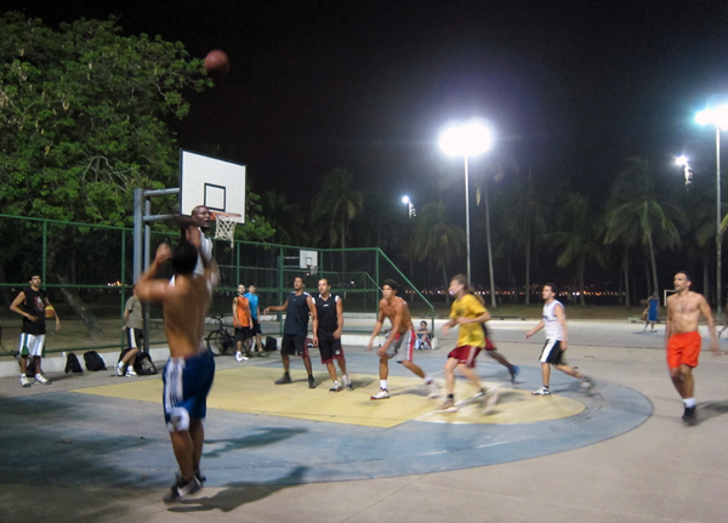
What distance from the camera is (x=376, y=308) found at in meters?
21.2

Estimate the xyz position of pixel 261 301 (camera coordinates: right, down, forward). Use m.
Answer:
(-4.35, 1.70, 26.58)

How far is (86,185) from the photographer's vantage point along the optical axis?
19.4 m

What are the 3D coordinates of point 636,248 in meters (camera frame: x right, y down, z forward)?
(23.50, -1.15, 54.09)

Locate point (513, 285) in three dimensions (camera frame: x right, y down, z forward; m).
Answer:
(15.68, 2.54, 65.62)

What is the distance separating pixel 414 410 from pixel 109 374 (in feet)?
22.4

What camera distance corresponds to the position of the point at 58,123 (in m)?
19.5

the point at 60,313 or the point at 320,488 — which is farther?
the point at 60,313

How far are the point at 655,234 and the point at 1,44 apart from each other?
148 feet

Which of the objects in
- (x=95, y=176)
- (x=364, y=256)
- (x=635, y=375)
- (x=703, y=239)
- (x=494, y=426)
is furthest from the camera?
(x=364, y=256)

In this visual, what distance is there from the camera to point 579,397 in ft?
31.8

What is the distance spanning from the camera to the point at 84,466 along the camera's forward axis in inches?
233

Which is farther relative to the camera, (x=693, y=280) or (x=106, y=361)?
(x=693, y=280)

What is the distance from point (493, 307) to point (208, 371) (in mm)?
43499

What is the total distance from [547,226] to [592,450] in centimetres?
5201

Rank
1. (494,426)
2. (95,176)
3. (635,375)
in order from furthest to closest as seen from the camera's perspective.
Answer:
(95,176) > (635,375) > (494,426)

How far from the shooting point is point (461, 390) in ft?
34.2

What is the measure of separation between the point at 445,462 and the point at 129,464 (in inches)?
119

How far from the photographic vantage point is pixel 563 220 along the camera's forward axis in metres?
55.3

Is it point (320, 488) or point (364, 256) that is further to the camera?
point (364, 256)

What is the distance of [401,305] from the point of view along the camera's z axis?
9.40 meters

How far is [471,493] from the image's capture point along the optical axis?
16.7 ft

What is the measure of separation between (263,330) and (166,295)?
19.8 meters
